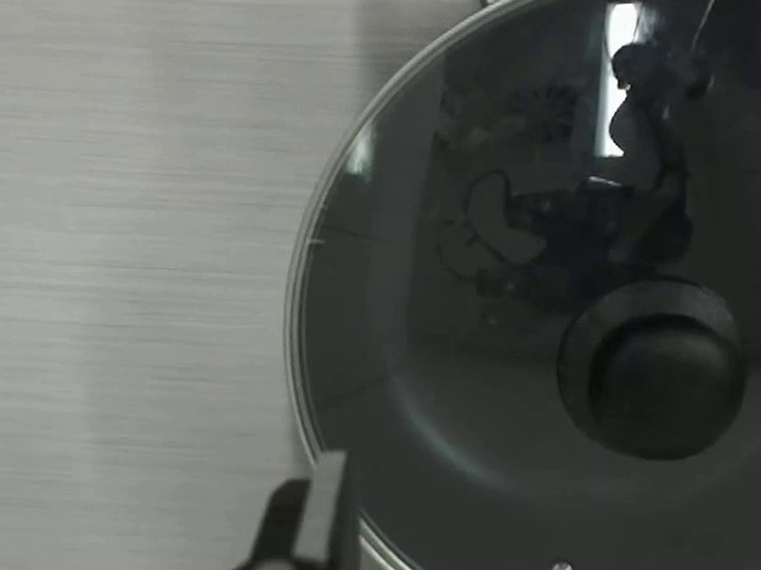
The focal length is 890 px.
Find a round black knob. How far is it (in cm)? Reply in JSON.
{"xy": [649, 350], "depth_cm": 26.9}
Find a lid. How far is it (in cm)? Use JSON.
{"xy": [654, 299], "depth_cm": 27.9}
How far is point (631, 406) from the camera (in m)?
0.271
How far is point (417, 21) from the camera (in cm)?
39.0
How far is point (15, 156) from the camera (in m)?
0.419
